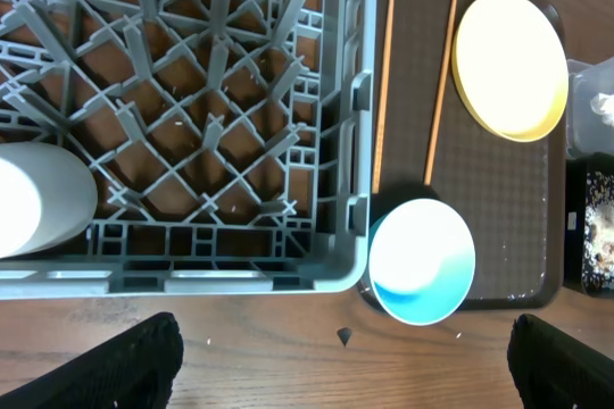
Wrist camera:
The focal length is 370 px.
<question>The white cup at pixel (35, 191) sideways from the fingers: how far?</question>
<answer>Left by 0.162 metres</answer>
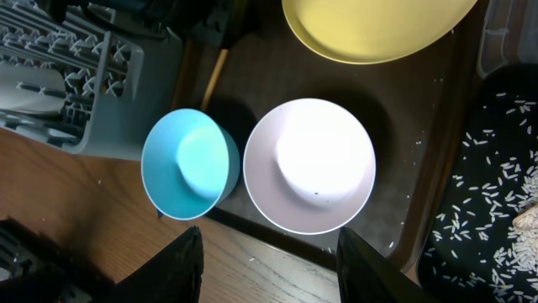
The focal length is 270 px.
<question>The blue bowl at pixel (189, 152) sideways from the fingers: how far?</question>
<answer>Left by 0.100 metres</answer>
